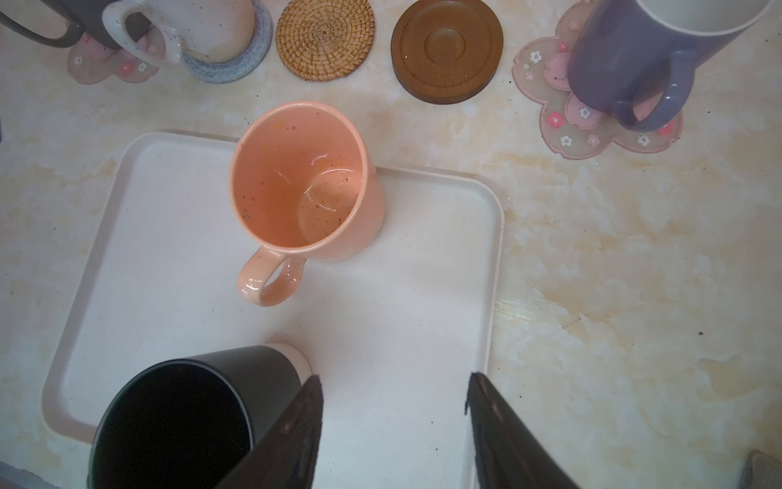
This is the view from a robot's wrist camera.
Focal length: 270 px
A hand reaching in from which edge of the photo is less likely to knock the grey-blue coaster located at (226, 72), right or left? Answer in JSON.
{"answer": "right"}

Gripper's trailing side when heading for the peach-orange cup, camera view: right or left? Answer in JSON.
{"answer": "right"}

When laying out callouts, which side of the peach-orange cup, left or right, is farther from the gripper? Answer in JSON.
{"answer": "left"}

